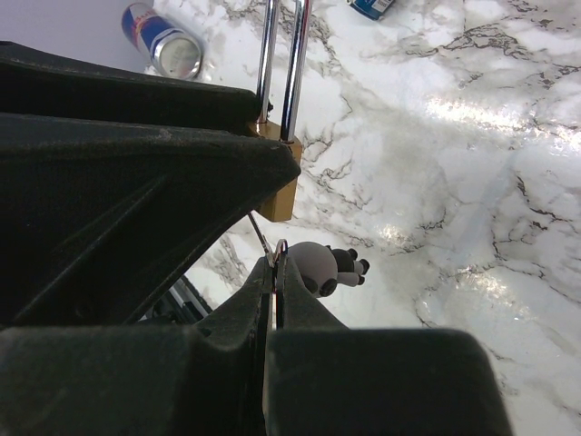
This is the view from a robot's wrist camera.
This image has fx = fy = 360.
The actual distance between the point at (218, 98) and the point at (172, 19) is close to 0.423 m.
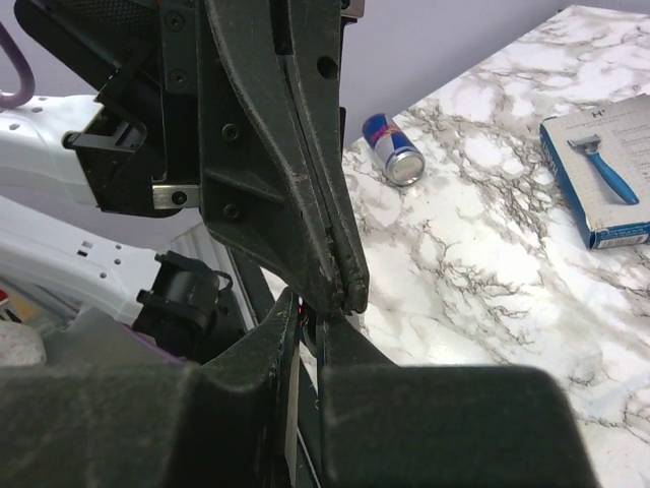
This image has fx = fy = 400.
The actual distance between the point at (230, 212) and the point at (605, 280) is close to 0.373 m.
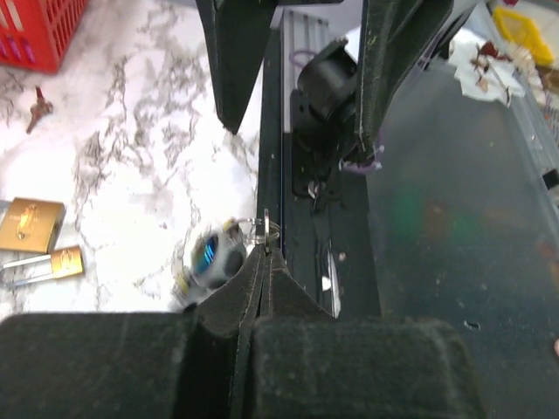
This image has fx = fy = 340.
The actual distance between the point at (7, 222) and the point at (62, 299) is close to 0.095 m.
